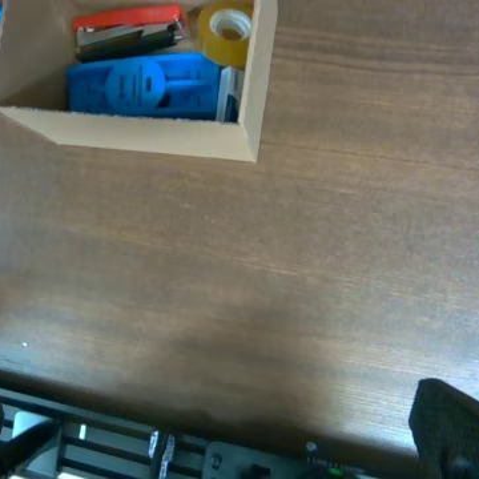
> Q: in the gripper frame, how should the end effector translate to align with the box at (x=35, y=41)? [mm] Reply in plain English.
Needs 147 millimeters to the left and 72 millimeters up to point at the box.
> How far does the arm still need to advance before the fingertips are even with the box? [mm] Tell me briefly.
322 millimeters ahead.
